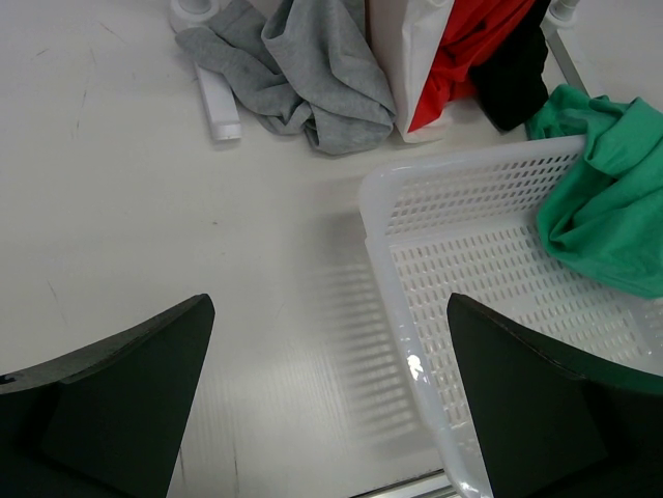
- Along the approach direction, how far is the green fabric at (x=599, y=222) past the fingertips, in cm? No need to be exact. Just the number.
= 19
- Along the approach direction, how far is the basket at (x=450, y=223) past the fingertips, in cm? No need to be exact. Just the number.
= 22
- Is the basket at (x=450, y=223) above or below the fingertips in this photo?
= above
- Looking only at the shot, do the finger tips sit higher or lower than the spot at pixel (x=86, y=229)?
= lower
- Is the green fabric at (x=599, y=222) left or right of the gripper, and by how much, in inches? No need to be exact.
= right 10
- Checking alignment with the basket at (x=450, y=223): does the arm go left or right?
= right
